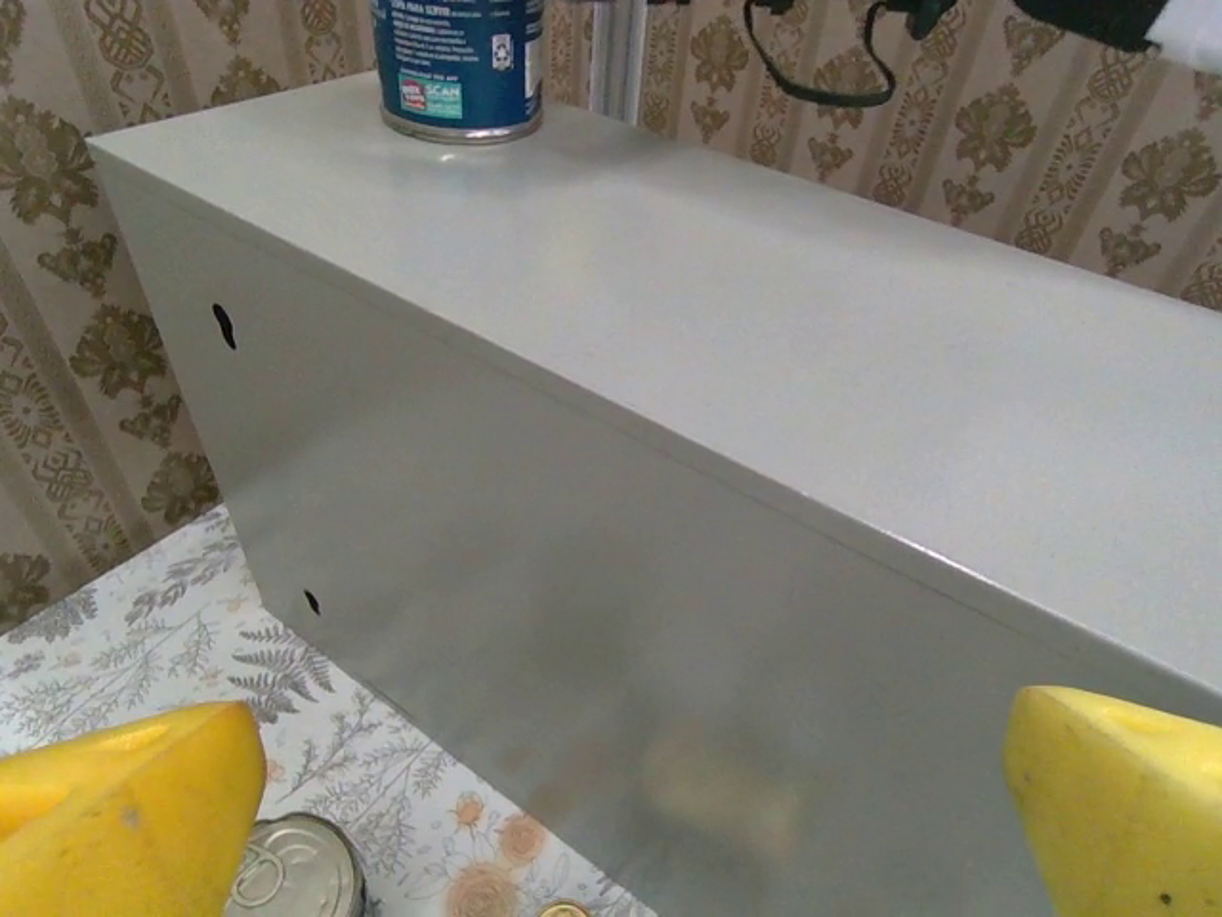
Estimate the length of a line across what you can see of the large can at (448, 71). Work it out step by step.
Actual size: about 7.8 cm
Edge pixels: (379, 71), (541, 71)
Apparent size = 541 - 379 = 162 px
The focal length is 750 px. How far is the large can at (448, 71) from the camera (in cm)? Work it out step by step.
Distance from the camera = focal length * actual size / apparent size = 750 * 7.8 / 162 = 36.1 cm
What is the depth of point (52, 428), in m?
0.516
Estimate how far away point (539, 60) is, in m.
0.368
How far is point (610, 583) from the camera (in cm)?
27.8
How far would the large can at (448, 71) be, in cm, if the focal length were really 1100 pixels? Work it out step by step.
Distance from the camera = focal length * actual size / apparent size = 1100 * 7.8 / 162 = 53.0 cm
